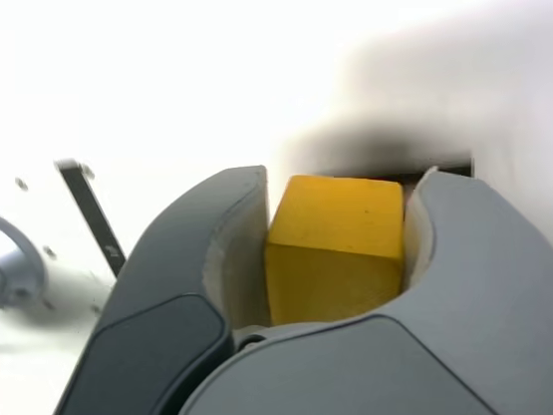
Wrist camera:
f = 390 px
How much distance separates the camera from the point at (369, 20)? 0.210 metres.
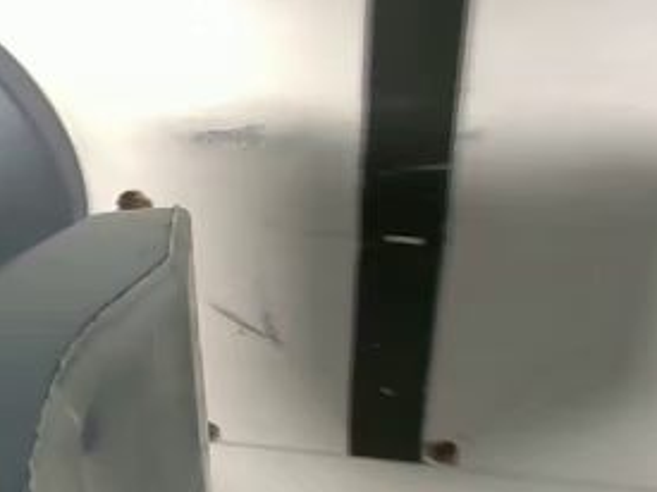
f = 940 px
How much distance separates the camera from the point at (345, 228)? 0.218 metres.
